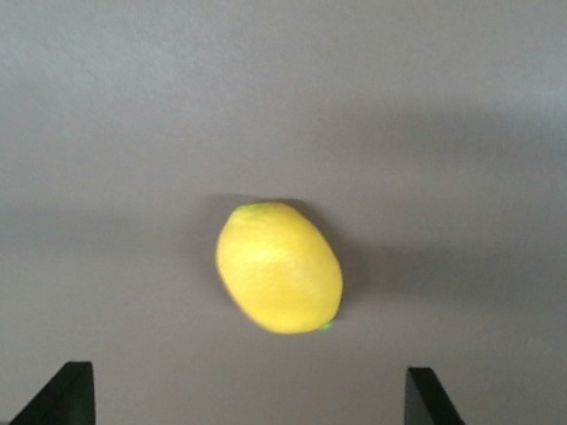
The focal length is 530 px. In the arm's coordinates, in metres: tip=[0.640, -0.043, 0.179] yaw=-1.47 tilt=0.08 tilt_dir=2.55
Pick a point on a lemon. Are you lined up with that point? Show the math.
Lemon: at (280, 267)
Going straight down, the gripper lands at: (277, 269)
Error right in the picture ≈ 0.002 m
Error up in the picture ≈ 0.001 m
Picture right, in the arm's axes = (cos(yaw), sin(yaw)) = (cos(-1.47), sin(-1.47)) = (0.101, -0.995)
Picture up, in the arm's axes = (-sin(yaw), cos(yaw)) = (0.995, 0.101)
Move = error right * picture right + error up * picture up = 0.002 * (0.101, -0.995) + 0.001 * (0.995, 0.101) = (0.001, -0.002) m
Target = tip + move = (0.640, -0.043) + (0.001, -0.002) = (0.641, -0.045) m
Distance to move = sqrt(0.001^2 + (-0.002)^2) = 0.002 m
Lined up (within 0.02 m)? 0.002 < 0.02, so yes
